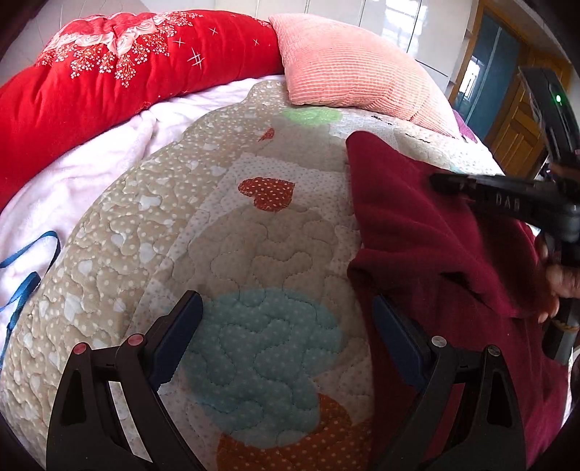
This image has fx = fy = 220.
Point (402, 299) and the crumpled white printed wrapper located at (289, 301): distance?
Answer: I don't see the crumpled white printed wrapper anywhere in the frame.
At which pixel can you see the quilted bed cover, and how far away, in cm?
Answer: (254, 254), 14.0 centimeters
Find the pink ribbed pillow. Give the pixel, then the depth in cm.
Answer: (355, 69), 26.5 centimeters
